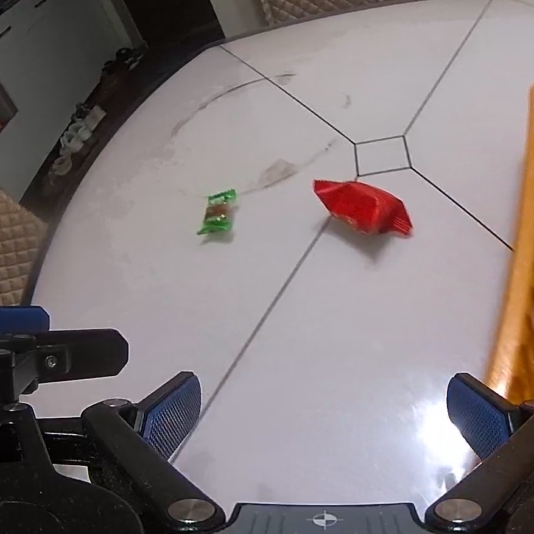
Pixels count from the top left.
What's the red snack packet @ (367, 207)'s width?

3.2 cm or so.

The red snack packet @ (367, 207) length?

About 7.4 cm.

